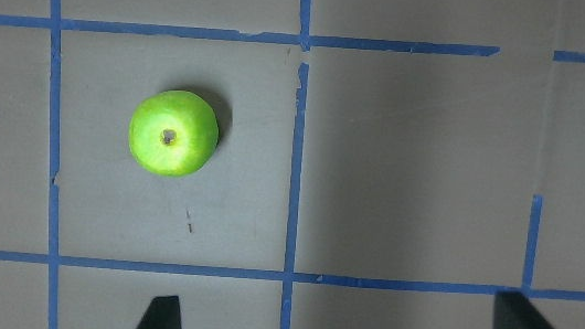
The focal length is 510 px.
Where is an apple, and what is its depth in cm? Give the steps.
Location: (174, 124)
Opposite edges: (129, 133), (217, 133)
Size in the image = 217 − 129 = 88 px
Actual size ≈ 7.5 cm
Depth = focal length × actual size ÷ size in the image = 510 × 7.5 ÷ 88 = 43.5 cm
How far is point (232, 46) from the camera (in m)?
0.49
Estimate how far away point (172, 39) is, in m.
0.49
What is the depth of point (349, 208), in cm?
50.7
